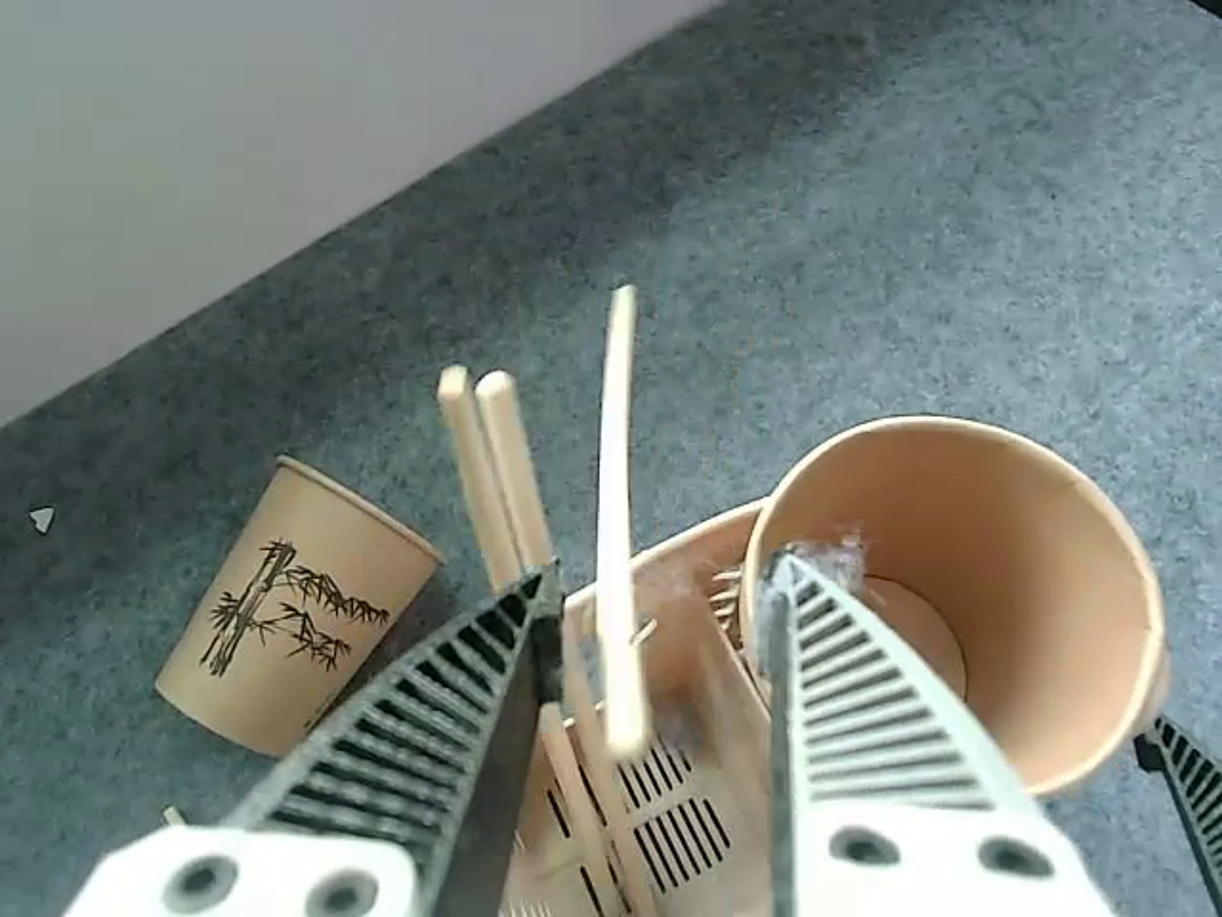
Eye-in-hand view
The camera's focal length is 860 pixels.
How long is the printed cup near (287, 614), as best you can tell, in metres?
Roughly 0.090m.
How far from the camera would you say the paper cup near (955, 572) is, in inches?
Roughly 8.5in.
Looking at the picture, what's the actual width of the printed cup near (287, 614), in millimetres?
Roughly 59mm.
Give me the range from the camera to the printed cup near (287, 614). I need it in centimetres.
Roughly 29.6cm.
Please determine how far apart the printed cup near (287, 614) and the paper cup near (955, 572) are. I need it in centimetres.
Roughly 21.4cm.
